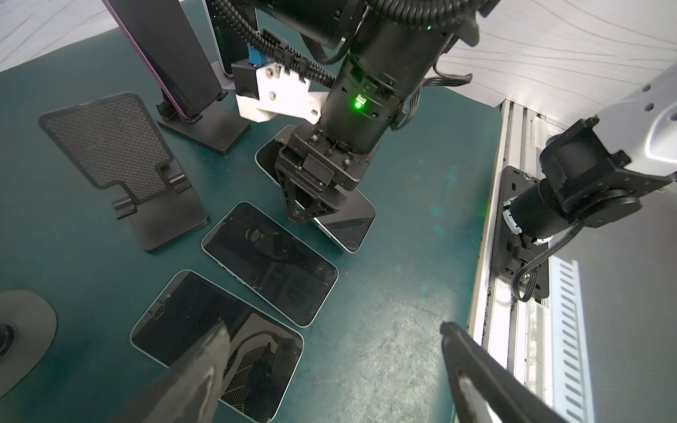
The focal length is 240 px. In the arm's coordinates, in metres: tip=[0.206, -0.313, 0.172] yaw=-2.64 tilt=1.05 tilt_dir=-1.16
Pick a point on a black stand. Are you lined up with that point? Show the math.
Black stand: at (217, 128)
Where the gripper would land if lowered straight down: (306, 356)
Offset right in the image ≈ -0.145 m
Offset up in the image ≈ 0.269 m
Image right, in the arm's axes = (cos(yaw), sin(yaw)) = (cos(-2.64), sin(-2.64)) = (-0.877, -0.481)
Image up, in the arm's axes = (-sin(yaw), cos(yaw)) = (0.481, -0.877)
Move = offset right × image right + offset up × image up = -0.145 × (-0.877, -0.481) + 0.269 × (0.481, -0.877) = (0.257, -0.166) m
Goal = tip + move = (0.206, -0.313) + (0.257, -0.166) = (0.463, -0.479) m
Length of the move = √(0.257² + (-0.166)²) = 0.306 m
Lined up (within 0.02 m)? 0.306 ≥ 0.02, so no
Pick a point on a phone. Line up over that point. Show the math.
Phone: at (255, 249)
Where the gripper would land if lowered straight down: (306, 356)
Offset right in the image ≈ -0.064 m
Offset up in the image ≈ 0.099 m
Image right, in the arm's axes = (cos(yaw), sin(yaw)) = (cos(-2.64), sin(-2.64)) = (-0.877, -0.481)
Image up, in the arm's axes = (-sin(yaw), cos(yaw)) = (0.481, -0.877)
Move = offset right × image right + offset up × image up = -0.064 × (-0.877, -0.481) + 0.099 × (0.481, -0.877) = (0.104, -0.056) m
Goal = tip + move = (0.206, -0.313) + (0.104, -0.056) = (0.310, -0.369) m
Length of the move = √(0.104² + (-0.056)²) = 0.118 m
Lined up to begin with (within 0.02 m)? 0.118 ≥ 0.02, so no
